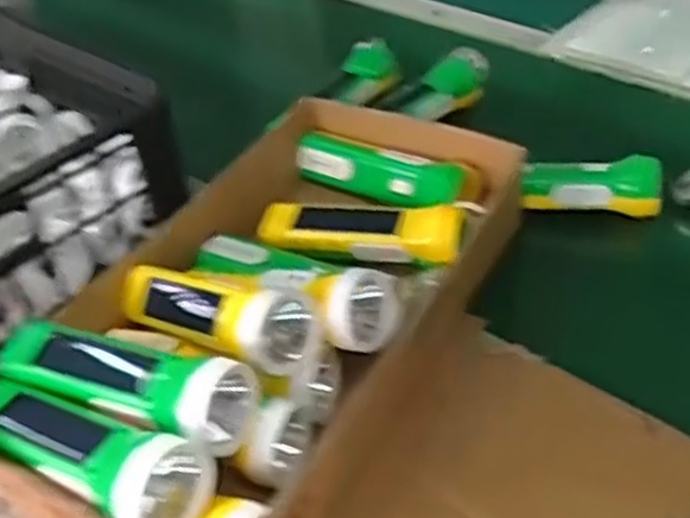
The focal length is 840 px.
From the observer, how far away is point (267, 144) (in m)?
0.74

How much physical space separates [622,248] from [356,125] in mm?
260

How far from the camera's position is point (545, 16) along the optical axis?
1.20 metres

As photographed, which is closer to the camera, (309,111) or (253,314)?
(253,314)

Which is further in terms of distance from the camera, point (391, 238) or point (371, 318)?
point (391, 238)

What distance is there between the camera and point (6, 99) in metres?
0.84

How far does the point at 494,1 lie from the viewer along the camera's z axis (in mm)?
1209

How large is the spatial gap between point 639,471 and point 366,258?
0.835 ft

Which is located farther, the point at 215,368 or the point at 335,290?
the point at 335,290

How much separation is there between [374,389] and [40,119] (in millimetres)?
504

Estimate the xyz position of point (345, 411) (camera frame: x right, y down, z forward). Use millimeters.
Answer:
(0, 93, 508)

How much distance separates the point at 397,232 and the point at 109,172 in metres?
0.24

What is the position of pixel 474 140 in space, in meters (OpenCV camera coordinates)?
(0.108, -0.099, 0.695)

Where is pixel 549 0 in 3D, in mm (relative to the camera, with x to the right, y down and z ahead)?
(294, -372, 1193)

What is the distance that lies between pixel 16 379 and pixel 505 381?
0.32 meters

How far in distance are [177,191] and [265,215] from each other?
0.08 metres

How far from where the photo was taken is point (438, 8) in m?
1.06

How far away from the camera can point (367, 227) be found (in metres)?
0.67

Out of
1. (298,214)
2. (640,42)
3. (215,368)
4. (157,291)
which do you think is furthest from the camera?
(640,42)

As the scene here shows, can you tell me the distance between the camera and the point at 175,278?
1.969 ft

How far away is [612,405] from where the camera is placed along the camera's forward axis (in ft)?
1.85

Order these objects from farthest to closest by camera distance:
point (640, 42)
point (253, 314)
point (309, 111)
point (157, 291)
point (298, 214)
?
1. point (640, 42)
2. point (309, 111)
3. point (298, 214)
4. point (157, 291)
5. point (253, 314)

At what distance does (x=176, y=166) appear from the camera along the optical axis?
0.70 metres
